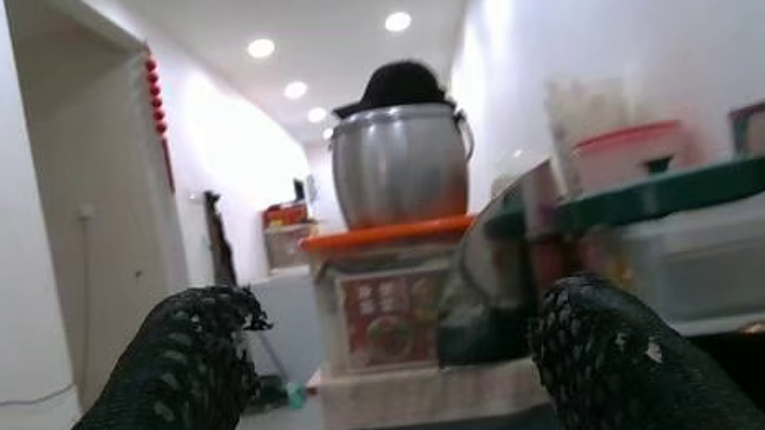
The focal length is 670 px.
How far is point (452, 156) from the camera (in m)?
1.42
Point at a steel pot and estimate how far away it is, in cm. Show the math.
Position in the image: (401, 158)
Opposite edges: (333, 172), (470, 157)
Apparent size = sqrt((470 - 333)^2 + (172 - 157)^2) = 138 px
Physical size: about 30.1 cm
Depth = focal length * physical size / apparent size = 670 * 30.1 / 138 = 146.1 cm
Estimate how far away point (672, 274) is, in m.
0.88
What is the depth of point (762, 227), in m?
0.86
